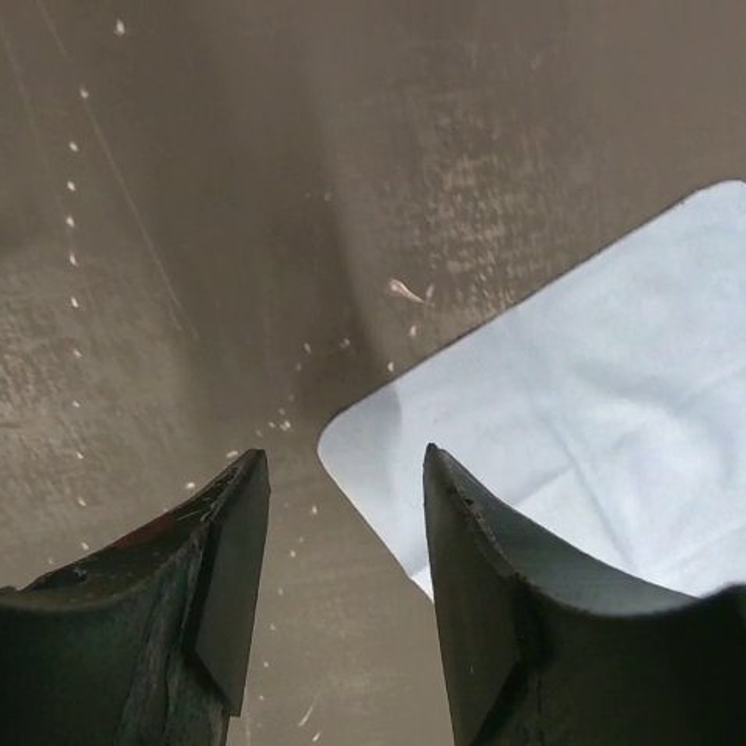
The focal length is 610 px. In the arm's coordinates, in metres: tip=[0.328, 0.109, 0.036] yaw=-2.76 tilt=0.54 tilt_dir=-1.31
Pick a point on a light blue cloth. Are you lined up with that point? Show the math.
Light blue cloth: at (639, 407)
Spot straight below the gripper: (341, 423)
Offset right in the image: about 0.087 m
Offset up in the image: about 0.002 m
Image right, in the arm's axes = (cos(yaw), sin(yaw)) = (cos(-2.76), sin(-2.76)) = (-0.928, -0.372)
Image up, in the arm's axes = (-sin(yaw), cos(yaw)) = (0.372, -0.928)
Move = offset right * image right + offset up * image up = 0.087 * (-0.928, -0.372) + 0.002 * (0.372, -0.928) = (-0.080, -0.034) m
New position = tip + move = (0.328, 0.109) + (-0.080, -0.034) = (0.248, 0.075) m
Distance to move = sqrt((-0.080)^2 + (-0.034)^2) = 0.087 m
Lined up (within 0.02 m)? 0.087 >= 0.02, so no
